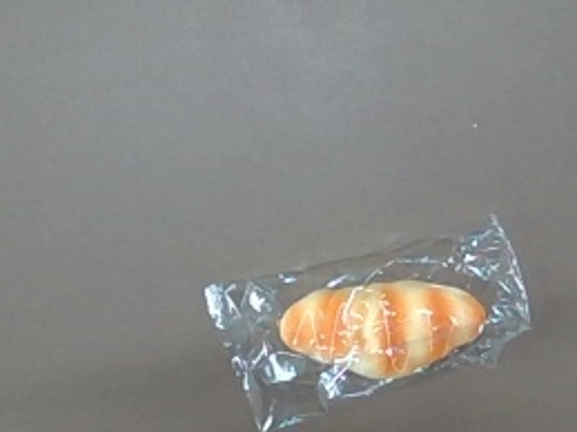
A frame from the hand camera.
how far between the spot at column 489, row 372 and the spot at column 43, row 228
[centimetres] 32 cm
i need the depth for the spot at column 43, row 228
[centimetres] 58 cm
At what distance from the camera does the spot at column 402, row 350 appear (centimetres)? 56 cm
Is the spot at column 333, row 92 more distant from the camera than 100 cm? no
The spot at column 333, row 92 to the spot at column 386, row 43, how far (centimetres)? 5 cm
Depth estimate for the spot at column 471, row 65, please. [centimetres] 57 cm
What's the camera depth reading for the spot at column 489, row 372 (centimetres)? 59 cm
